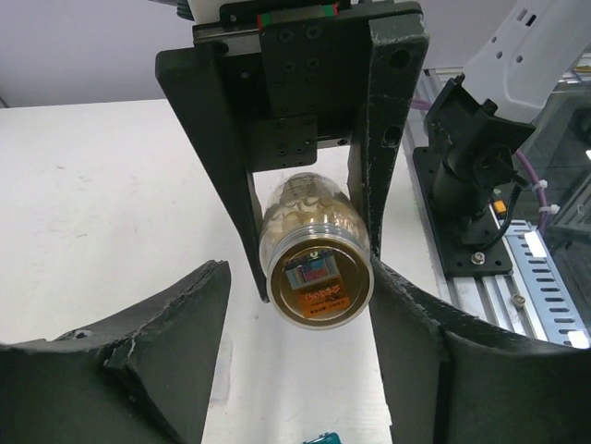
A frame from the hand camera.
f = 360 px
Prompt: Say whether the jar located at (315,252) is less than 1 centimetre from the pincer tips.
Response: No

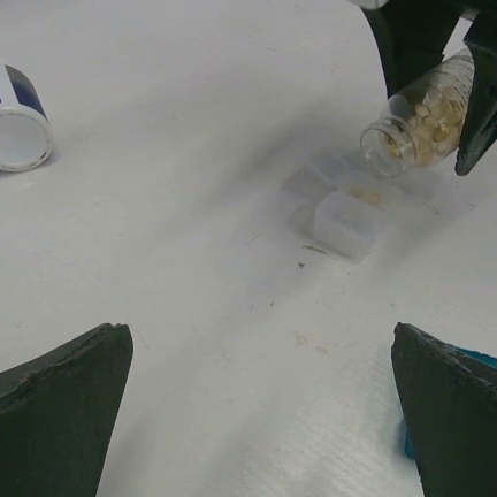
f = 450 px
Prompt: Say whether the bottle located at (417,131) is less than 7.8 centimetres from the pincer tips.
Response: No

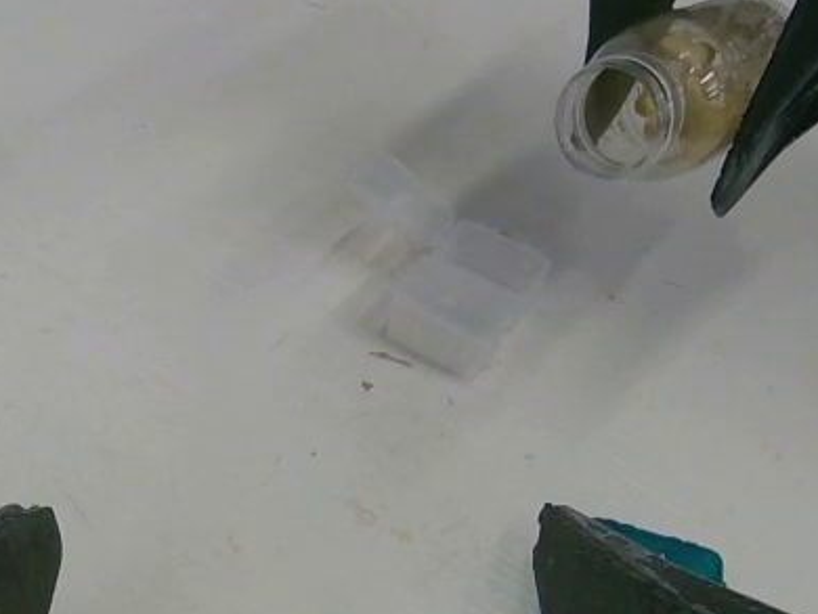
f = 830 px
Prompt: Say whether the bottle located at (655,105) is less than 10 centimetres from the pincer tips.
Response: No

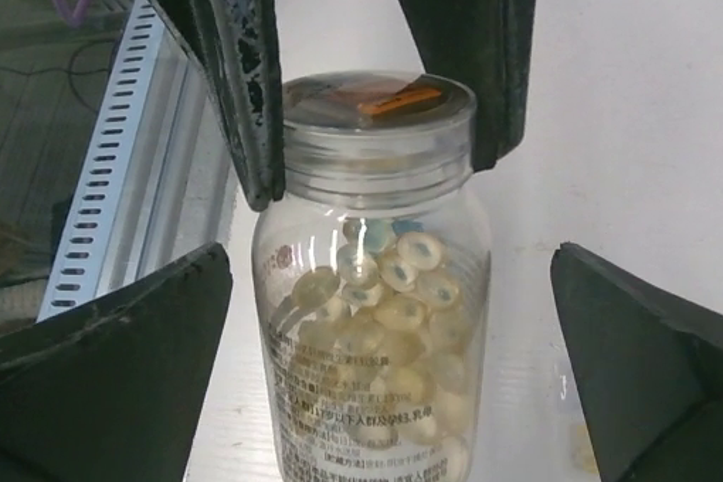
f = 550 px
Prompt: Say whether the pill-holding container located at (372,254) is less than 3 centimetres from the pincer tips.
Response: No

